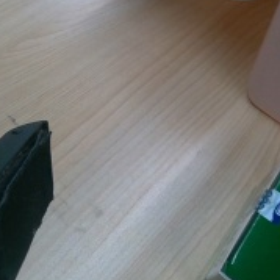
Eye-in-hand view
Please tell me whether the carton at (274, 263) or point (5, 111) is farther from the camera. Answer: point (5, 111)
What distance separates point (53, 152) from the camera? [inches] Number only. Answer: 10
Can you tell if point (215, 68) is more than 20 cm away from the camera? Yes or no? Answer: yes
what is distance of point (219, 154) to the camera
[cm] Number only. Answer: 26
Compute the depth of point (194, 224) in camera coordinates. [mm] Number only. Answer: 233
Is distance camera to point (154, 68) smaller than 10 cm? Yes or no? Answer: no
